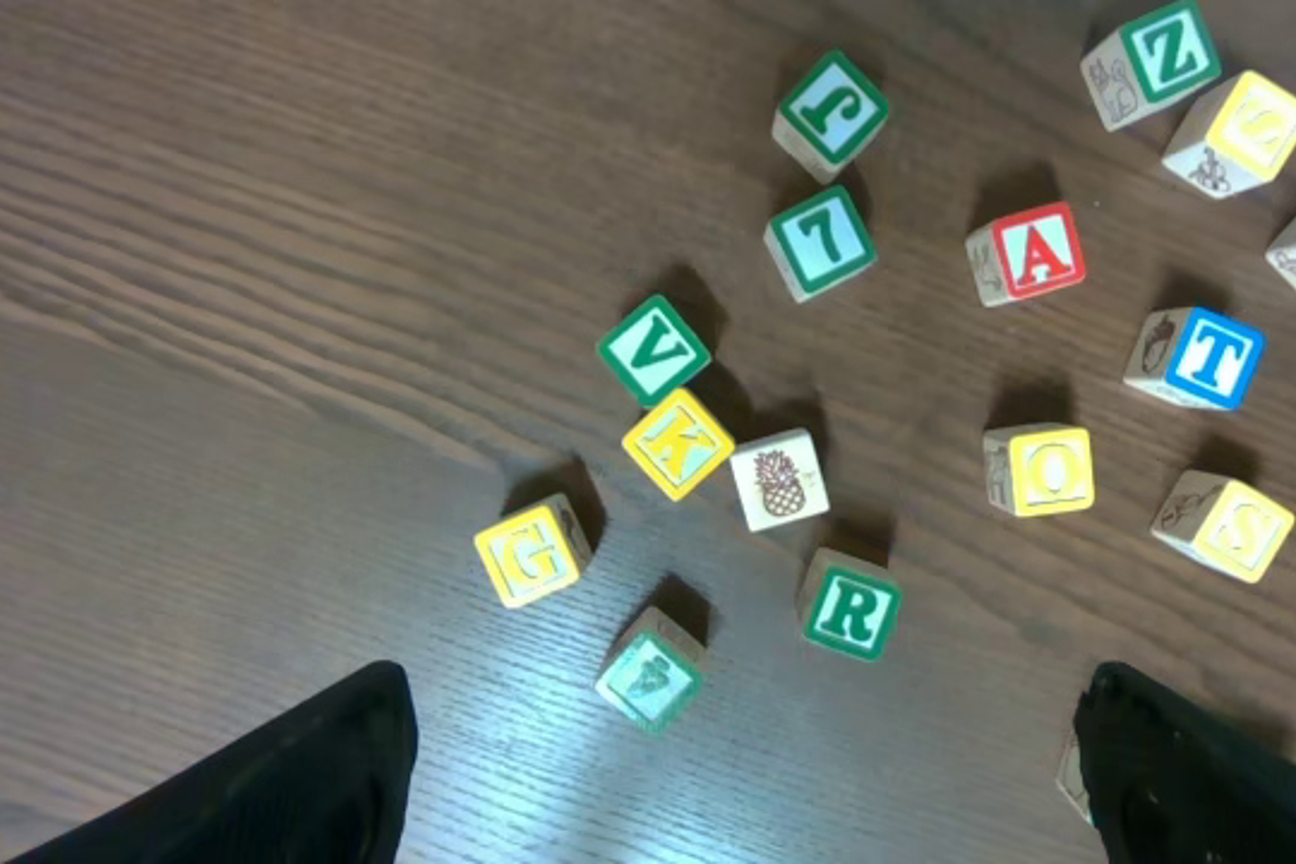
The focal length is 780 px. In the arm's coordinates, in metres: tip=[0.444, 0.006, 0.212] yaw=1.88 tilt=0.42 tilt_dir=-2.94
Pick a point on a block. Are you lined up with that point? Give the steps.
Block: pixel (678, 445)
Where the gripper would land: (709, 498)
Error right in the picture ≈ -0.012 m
Error up in the picture ≈ 0.023 m
Picture right, in the arm's axes = (cos(yaw), sin(yaw)) = (cos(1.88), sin(1.88)) = (-0.304, 0.953)
Picture up, in the arm's axes = (-sin(yaw), cos(yaw)) = (-0.953, -0.304)
Move = error right · picture right + error up · picture up = -0.012 · (-0.304, 0.953) + 0.023 · (-0.953, -0.304) = (-0.018, -0.018) m
Goal = tip + move = (0.444, 0.006) + (-0.018, -0.018) = (0.426, -0.012) m
Distance to move = √((-0.018)² + (-0.018)²) = 0.025 m
Lined up (within 0.02 m)? 0.025 ≥ 0.02, so no
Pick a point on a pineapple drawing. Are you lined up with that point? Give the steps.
Pineapple drawing: pixel (774, 466)
Where the gripper would land: (709, 498)
Error right in the picture ≈ 0.023 m
Error up in the picture ≈ 0.015 m
Picture right, in the arm's axes = (cos(yaw), sin(yaw)) = (cos(1.88), sin(1.88)) = (-0.304, 0.953)
Picture up, in the arm's axes = (-sin(yaw), cos(yaw)) = (-0.953, -0.304)
Move = error right · picture right + error up · picture up = 0.023 · (-0.304, 0.953) + 0.015 · (-0.953, -0.304) = (-0.021, 0.017) m
Goal = tip + move = (0.444, 0.006) + (-0.021, 0.017) = (0.423, 0.023) m
Distance to move = √((-0.021)² + 0.017²) = 0.027 m
Lined up (within 0.02 m)? 0.027 ≥ 0.02, so no
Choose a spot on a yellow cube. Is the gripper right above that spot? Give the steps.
Yellow cube: pixel (1040, 481)
Where the gripper would land: (709, 498)
Error right in the picture ≈ 0.120 m
Error up in the picture ≈ 0.011 m
Picture right, in the arm's axes = (cos(yaw), sin(yaw)) = (cos(1.88), sin(1.88)) = (-0.304, 0.953)
Picture up, in the arm's axes = (-sin(yaw), cos(yaw)) = (-0.953, -0.304)
Move = error right · picture right + error up · picture up = 0.120 · (-0.304, 0.953) + 0.011 · (-0.953, -0.304) = (-0.047, 0.111) m
Goal = tip + move = (0.444, 0.006) + (-0.047, 0.111) = (0.397, 0.117) m
Distance to move = √((-0.047)² + 0.111²) = 0.121 m
Lined up (within 0.02 m)? 0.121 ≥ 0.02, so no
